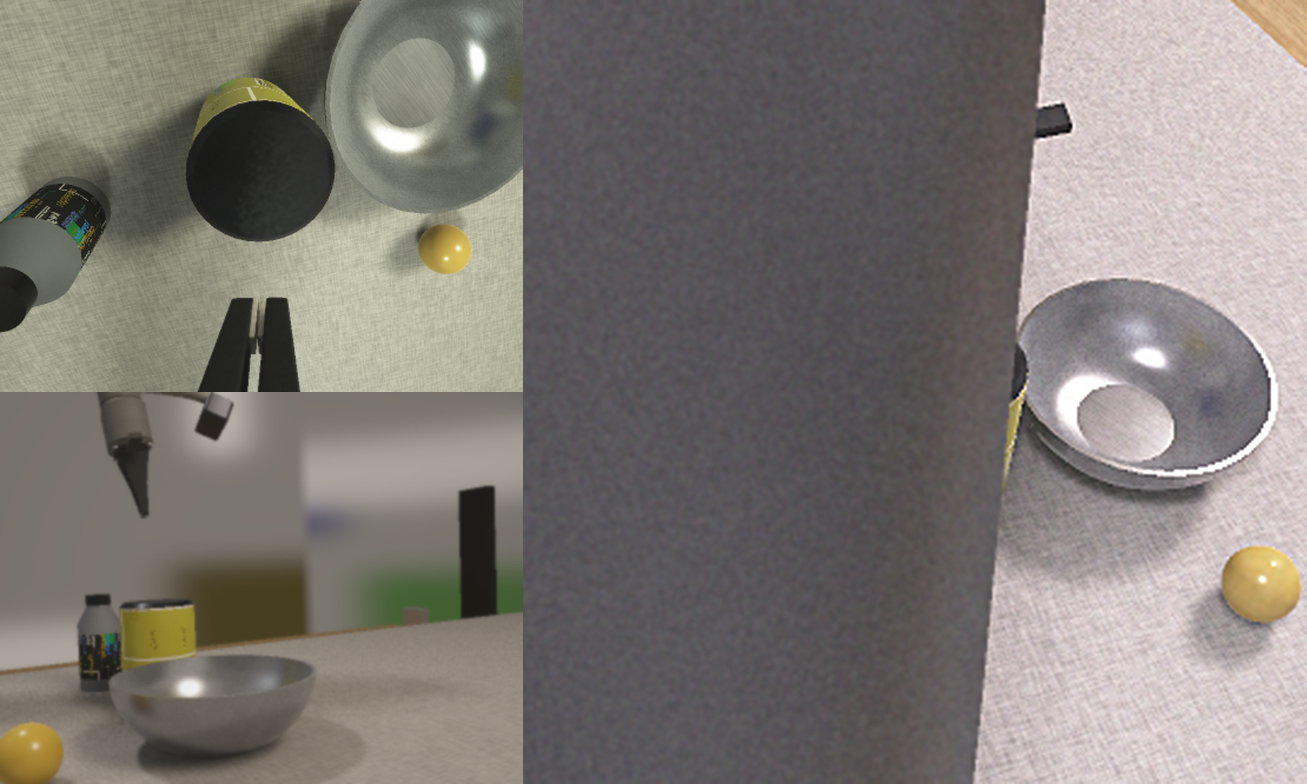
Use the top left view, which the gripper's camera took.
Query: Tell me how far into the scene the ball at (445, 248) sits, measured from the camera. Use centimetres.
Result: Depth: 30.5 centimetres.
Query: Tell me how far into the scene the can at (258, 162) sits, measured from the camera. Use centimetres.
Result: Depth: 18.8 centimetres.
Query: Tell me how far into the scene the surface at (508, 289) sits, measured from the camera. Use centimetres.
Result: Depth: 37.7 centimetres.
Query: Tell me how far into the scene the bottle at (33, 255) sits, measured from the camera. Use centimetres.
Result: Depth: 21.6 centimetres.
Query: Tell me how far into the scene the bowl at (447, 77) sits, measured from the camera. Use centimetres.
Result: Depth: 28.6 centimetres.
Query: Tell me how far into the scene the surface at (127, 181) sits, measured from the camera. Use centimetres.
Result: Depth: 30.0 centimetres.
